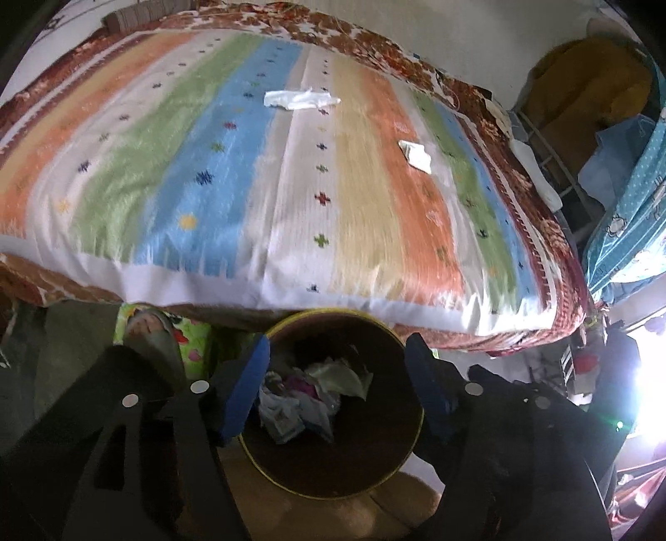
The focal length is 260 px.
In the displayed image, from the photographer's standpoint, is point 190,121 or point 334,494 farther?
point 190,121

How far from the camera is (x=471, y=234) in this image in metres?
0.428

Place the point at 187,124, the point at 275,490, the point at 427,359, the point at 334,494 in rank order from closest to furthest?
the point at 427,359 → the point at 334,494 → the point at 275,490 → the point at 187,124

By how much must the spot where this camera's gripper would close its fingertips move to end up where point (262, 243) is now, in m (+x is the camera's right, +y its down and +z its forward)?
(-0.076, -0.068, 0.122)

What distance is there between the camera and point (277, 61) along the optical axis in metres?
0.460

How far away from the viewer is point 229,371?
8.7 centimetres

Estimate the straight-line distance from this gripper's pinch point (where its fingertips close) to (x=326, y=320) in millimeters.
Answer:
197

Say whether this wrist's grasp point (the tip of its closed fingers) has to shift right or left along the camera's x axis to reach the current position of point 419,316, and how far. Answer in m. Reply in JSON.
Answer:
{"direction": "right", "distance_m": 0.118}

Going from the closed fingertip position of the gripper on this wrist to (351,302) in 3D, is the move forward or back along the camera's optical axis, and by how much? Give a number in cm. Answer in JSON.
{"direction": "forward", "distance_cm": 17.6}

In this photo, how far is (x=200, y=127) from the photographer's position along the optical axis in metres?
0.284

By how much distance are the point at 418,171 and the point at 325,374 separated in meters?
0.402

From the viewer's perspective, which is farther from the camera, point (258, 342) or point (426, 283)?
point (426, 283)

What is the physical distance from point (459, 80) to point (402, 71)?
420 millimetres

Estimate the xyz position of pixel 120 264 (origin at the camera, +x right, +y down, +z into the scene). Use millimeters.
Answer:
(-228, -12, 197)

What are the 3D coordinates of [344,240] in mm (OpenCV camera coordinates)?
(9, -40, 291)

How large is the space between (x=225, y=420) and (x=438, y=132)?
0.781m

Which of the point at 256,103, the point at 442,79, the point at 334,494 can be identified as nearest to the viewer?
the point at 334,494

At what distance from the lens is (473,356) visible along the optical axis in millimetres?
1067

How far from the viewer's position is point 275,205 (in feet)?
0.899

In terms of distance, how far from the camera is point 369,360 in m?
0.387

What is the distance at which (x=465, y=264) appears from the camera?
38.5 centimetres

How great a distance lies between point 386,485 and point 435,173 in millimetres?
599

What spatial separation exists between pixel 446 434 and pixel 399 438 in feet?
0.981

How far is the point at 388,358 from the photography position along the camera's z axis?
13.96 inches

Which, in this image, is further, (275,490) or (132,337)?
(132,337)

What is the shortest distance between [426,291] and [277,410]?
0.297 metres

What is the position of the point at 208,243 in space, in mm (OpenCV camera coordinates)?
(-128, -32, 232)
